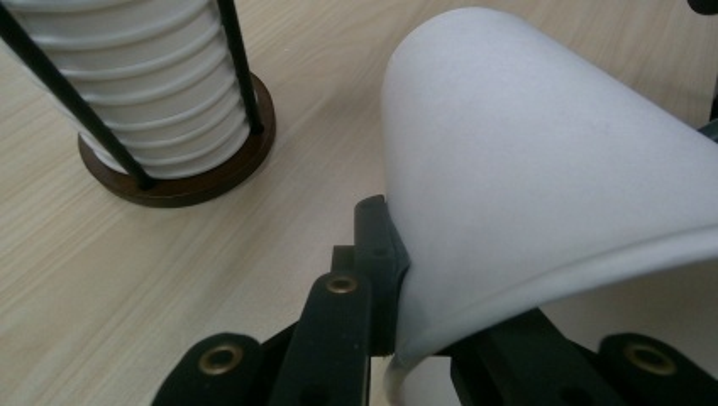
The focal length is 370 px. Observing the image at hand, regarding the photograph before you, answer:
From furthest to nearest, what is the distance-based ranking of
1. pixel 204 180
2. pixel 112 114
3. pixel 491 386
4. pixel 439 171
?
pixel 204 180
pixel 112 114
pixel 439 171
pixel 491 386

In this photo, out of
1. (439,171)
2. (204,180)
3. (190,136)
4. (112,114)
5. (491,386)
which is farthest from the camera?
(204,180)

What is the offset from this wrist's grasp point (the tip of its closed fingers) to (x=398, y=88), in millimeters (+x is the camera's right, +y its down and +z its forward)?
(3, -44, 2)

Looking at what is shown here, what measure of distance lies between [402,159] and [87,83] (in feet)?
0.397

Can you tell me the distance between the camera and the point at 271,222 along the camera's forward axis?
7.71 inches

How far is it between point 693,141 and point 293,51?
0.811 ft

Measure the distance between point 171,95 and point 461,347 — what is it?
14.5cm

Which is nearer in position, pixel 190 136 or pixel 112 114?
pixel 112 114

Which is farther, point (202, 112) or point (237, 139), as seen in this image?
point (237, 139)

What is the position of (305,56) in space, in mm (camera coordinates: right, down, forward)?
(-38, -105, 262)

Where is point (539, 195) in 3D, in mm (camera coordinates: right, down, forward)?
(32, -1, 64)

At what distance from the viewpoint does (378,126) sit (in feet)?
0.768

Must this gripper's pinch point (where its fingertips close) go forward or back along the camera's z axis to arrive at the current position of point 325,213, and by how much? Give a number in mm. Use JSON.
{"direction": "forward", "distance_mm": 87}

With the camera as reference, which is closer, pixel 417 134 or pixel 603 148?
pixel 603 148

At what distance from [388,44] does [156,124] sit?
0.596 feet

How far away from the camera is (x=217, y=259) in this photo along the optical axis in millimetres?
184

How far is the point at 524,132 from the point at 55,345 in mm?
203

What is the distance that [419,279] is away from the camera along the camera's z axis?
0.252 ft

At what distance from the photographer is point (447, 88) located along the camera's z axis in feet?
0.300

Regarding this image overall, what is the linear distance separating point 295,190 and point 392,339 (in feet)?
0.462

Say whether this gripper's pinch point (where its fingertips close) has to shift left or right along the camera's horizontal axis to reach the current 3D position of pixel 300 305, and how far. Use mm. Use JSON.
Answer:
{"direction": "left", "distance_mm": 38}

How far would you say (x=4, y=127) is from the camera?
21.5 cm

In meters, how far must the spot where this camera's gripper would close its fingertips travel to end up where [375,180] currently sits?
0.102

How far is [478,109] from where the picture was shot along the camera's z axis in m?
0.082

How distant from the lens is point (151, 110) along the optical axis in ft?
0.494

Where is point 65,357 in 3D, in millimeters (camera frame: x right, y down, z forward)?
(-127, 67, 158)

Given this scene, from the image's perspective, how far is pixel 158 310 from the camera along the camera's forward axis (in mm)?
170
